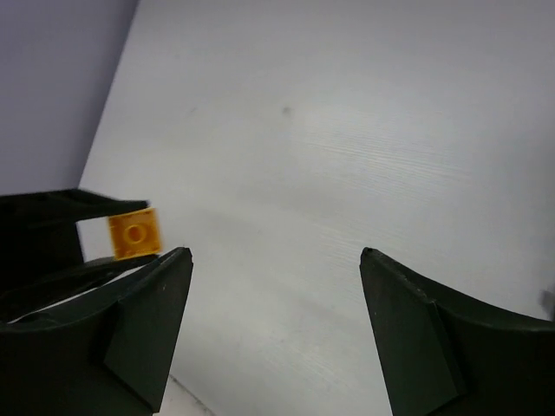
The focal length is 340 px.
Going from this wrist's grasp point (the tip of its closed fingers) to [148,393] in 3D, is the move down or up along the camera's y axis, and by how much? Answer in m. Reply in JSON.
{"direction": "down", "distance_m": 0.035}

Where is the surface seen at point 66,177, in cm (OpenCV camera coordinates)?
(-47.6, -6.7, 77.4)

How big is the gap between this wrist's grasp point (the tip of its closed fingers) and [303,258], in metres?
0.298

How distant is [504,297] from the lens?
1.064 feet

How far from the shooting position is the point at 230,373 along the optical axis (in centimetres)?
47.1

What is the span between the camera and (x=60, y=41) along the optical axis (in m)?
0.686

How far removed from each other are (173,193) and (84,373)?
0.543 m

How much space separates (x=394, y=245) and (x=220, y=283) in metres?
0.256

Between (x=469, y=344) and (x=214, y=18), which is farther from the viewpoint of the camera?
(x=214, y=18)

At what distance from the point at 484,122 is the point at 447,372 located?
362mm

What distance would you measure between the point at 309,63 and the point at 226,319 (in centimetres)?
38.4

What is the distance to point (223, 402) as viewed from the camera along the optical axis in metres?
0.468

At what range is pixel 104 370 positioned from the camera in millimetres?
76

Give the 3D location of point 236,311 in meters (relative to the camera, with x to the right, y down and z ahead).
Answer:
(-0.054, 0.148, 0.482)

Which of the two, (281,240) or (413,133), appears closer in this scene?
(413,133)

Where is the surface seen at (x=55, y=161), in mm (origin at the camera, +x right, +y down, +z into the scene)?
(-483, -100, 748)

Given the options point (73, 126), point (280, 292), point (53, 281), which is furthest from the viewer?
point (73, 126)

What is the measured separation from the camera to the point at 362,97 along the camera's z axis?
1.427 feet

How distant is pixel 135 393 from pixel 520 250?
1.175ft

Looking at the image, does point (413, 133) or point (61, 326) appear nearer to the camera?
point (61, 326)

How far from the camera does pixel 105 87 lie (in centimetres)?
78.1

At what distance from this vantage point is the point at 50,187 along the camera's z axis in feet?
2.472

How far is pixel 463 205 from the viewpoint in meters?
0.355

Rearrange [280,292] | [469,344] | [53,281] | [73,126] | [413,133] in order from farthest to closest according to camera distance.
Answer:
1. [73,126]
2. [280,292]
3. [413,133]
4. [53,281]
5. [469,344]

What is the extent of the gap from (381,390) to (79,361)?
0.377 m

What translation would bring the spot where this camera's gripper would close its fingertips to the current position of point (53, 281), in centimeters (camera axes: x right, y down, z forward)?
(-14.4, 2.8, 7.1)

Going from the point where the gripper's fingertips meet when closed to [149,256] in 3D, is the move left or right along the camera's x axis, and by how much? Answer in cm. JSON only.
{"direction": "left", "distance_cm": 8.8}
